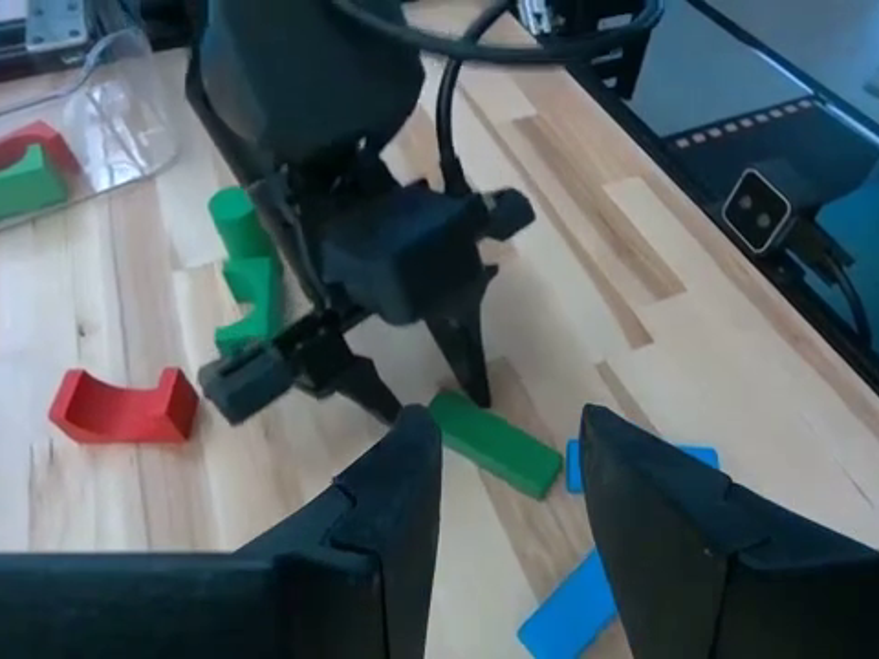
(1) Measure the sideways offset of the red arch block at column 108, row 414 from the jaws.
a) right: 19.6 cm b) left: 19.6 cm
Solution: b
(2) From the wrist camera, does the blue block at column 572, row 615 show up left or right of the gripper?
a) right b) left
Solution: a
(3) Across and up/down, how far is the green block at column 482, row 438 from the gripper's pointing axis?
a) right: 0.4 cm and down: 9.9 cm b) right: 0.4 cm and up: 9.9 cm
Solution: a
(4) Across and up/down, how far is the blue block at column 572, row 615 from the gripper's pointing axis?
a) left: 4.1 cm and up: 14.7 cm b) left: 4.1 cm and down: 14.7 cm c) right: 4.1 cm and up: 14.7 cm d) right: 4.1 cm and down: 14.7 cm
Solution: d
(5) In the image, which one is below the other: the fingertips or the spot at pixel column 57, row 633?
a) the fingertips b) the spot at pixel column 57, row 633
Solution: b
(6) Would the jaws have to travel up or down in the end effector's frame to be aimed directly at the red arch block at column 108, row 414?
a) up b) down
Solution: b
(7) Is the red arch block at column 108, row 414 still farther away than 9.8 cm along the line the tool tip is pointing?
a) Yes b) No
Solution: a
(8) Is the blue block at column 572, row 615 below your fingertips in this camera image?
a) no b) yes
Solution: b
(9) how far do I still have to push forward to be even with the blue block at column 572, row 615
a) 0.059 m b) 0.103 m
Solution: b
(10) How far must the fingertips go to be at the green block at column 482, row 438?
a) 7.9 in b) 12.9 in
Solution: a
